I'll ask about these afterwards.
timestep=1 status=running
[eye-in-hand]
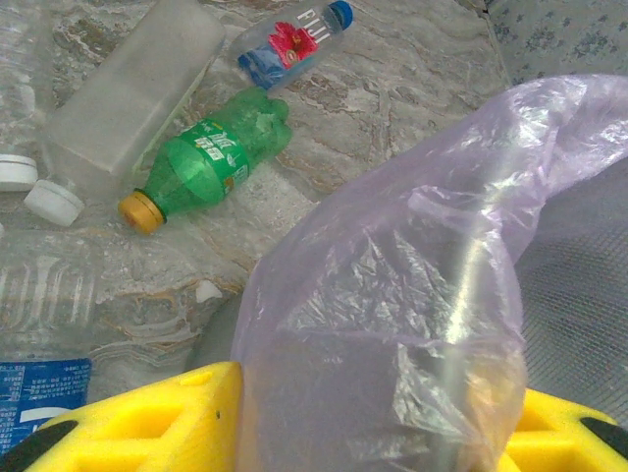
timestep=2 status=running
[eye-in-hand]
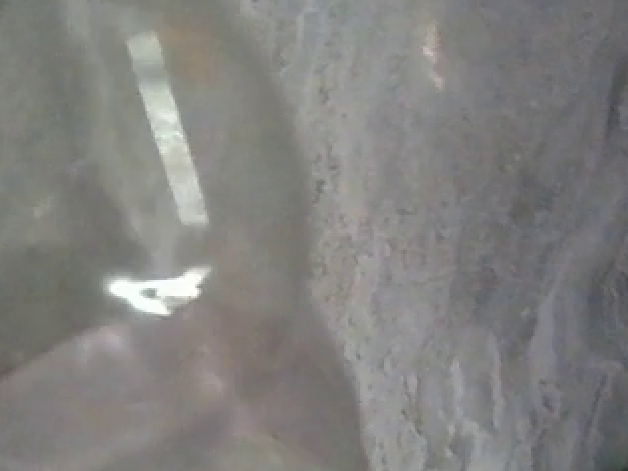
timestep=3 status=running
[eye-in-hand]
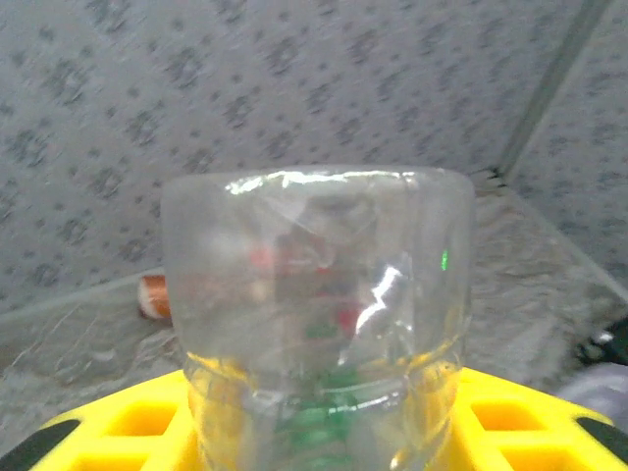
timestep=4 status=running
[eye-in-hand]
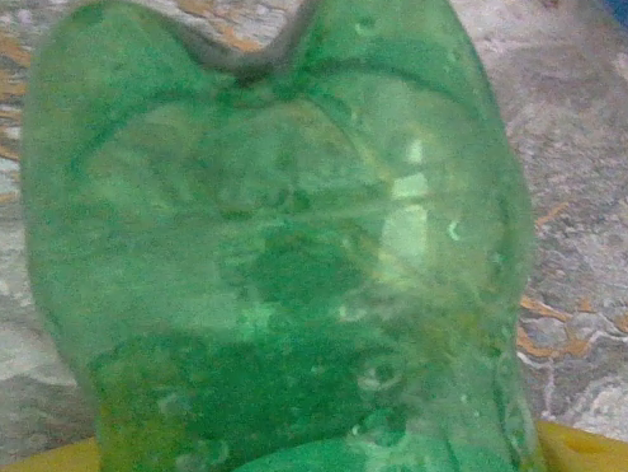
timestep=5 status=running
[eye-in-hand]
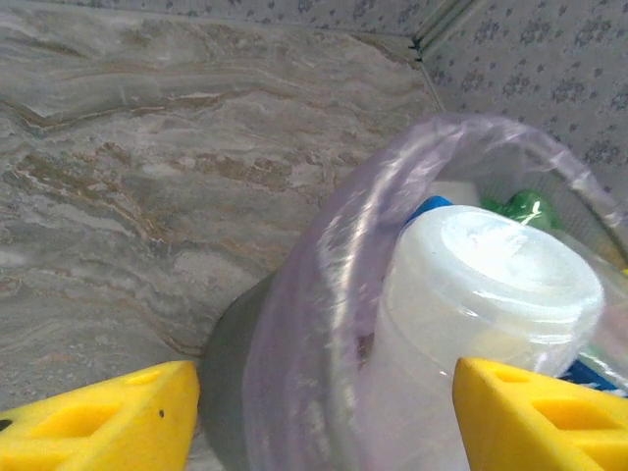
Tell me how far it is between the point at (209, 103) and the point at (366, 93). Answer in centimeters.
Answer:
26.9
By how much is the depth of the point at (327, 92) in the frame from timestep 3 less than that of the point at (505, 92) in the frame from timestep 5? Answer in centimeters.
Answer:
17.2
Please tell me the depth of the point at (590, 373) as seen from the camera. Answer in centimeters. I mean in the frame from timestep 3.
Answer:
24.0
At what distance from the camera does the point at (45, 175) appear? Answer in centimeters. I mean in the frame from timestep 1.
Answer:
27.6
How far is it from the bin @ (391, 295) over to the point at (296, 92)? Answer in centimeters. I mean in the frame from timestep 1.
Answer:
39.0
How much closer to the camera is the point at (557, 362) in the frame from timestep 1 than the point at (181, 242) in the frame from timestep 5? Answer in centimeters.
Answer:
19.2
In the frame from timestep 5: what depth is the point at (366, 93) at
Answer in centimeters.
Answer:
61.8
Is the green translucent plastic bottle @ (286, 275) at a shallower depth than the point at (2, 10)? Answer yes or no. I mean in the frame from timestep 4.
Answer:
Yes.
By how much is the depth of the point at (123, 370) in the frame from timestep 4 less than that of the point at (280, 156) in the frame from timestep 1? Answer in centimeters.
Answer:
32.4
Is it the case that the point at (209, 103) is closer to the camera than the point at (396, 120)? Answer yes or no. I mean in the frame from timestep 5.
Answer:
Yes.
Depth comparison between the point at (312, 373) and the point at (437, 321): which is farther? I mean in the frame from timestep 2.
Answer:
point at (437, 321)
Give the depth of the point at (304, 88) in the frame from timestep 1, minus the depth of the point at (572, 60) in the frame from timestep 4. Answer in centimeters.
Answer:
30.7
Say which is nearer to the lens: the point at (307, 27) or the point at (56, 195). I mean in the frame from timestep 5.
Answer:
point at (56, 195)
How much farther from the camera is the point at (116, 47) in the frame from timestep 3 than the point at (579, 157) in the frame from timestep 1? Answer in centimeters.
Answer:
29.7
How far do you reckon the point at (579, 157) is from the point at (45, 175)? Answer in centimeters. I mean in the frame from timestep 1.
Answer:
32.2
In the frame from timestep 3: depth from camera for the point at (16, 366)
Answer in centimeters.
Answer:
47.6
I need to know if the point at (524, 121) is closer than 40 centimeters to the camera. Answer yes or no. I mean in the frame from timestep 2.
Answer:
Yes.
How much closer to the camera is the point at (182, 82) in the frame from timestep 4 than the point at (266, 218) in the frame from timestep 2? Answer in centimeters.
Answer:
5.5
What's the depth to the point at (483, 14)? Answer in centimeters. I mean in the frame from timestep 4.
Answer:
11.2
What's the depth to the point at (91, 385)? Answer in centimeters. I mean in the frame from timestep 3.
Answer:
47.0
